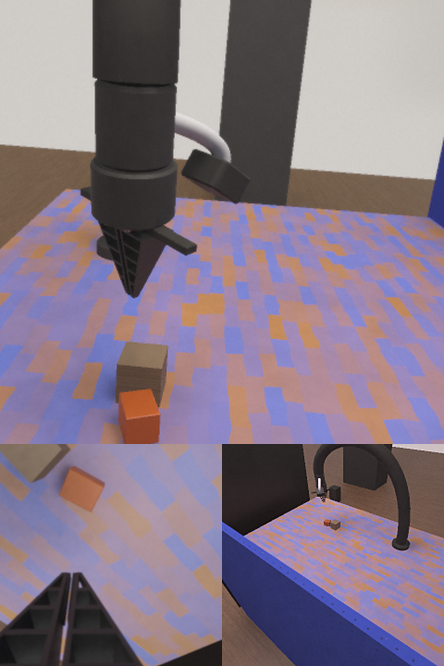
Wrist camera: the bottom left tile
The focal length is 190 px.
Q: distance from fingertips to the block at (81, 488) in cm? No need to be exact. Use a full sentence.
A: The block at (81, 488) lies roughly 12 centimetres from the fingertips.
